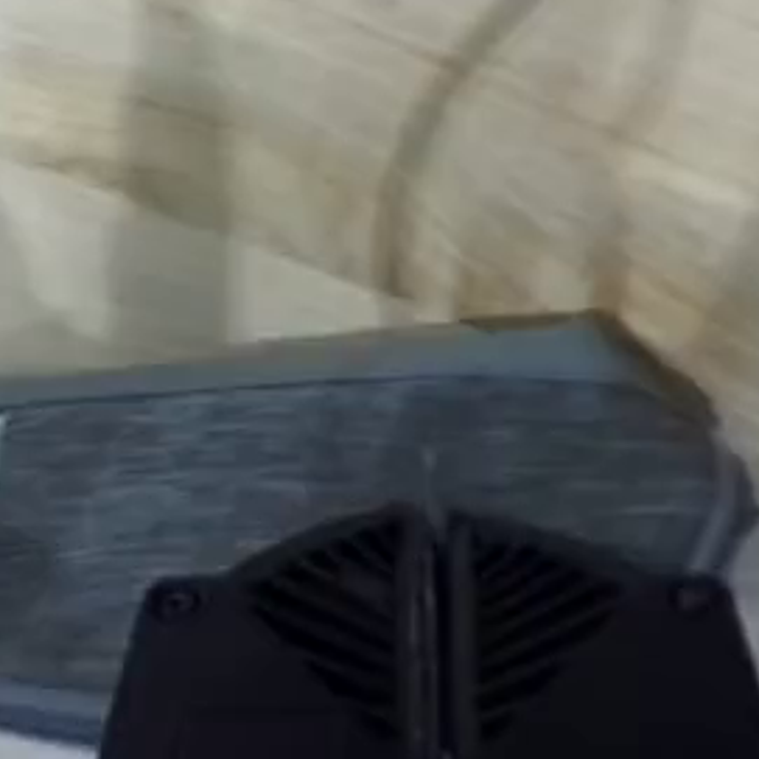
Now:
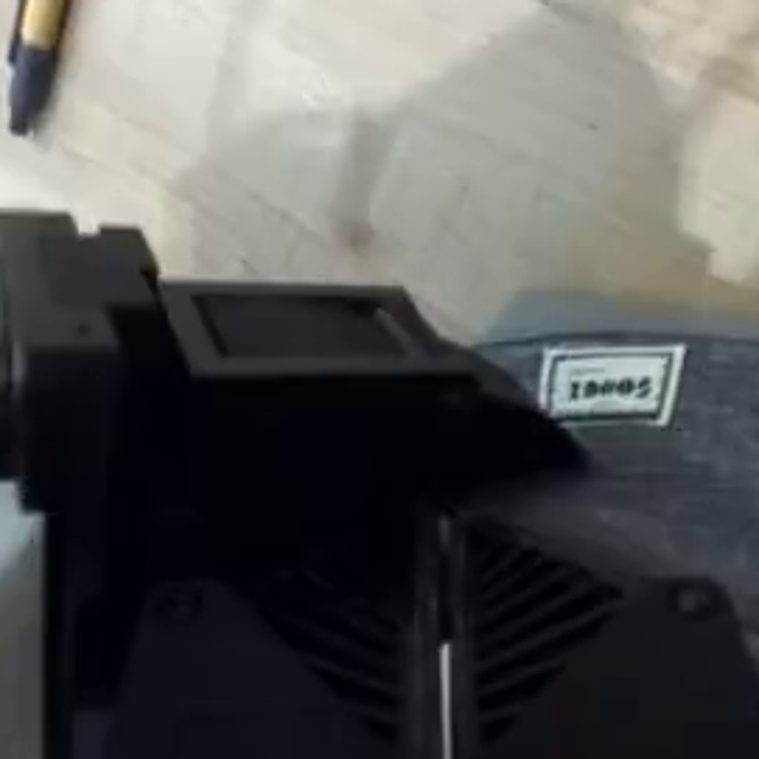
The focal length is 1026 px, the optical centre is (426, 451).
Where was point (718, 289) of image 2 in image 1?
[77, 348]
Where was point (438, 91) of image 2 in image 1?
out of view
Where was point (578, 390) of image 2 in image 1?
out of view
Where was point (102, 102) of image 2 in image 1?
out of view
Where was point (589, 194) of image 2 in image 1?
out of view
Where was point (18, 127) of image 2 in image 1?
out of view
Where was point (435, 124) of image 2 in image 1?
out of view
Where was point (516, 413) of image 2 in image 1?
out of view
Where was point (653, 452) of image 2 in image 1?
out of view
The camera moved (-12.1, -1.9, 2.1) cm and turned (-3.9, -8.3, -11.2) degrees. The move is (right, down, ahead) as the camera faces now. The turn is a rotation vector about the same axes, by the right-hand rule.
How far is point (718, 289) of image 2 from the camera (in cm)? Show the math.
Match in image 1: (77, 348)
Lens distortion: small
Corrected for the turn = (77, 348) rotated by (3.9, 8.3, 11.2) degrees = (265, 232)
Parallax in x = 265 − 718 = -453 px
Pixels from centre = 265 − 426 = -161 px
Depth = (focal length × move right − pixels from centre × move ahead) ÷ parallax = (1026 × (-12.1) − (-161) × 2.1) ÷ (-453) = (-12414.6 − (-338.1)) ÷ (-453) = -12076.5 ÷ (-453) = 26.7 cm
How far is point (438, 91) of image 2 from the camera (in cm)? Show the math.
Match in image 1: out of view, so can't triangulate
Estimated depth ≈ 28.4 cm
